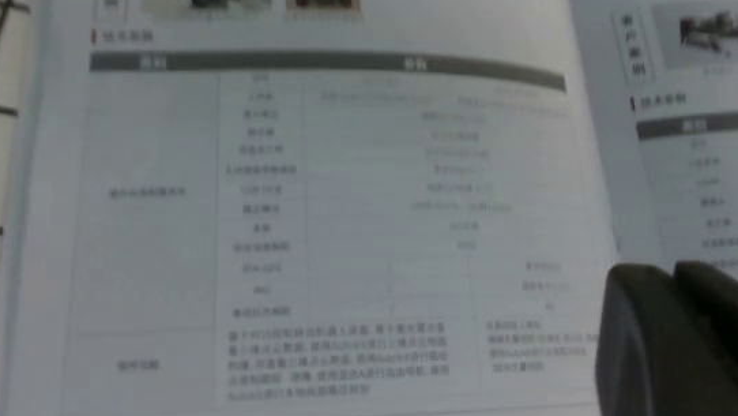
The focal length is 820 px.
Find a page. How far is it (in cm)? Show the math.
Position in the image: (316, 210)
Edges: (40, 105), (587, 105)
Apparent span = 587 - 40 = 547 px
Real span ~ 20.2 cm
Depth = focal length * real span / apparent span = 820 * 20.2 / 547 = 30.3 cm
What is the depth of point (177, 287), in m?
0.265
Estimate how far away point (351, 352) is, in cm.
26.5
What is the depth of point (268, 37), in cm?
30.2
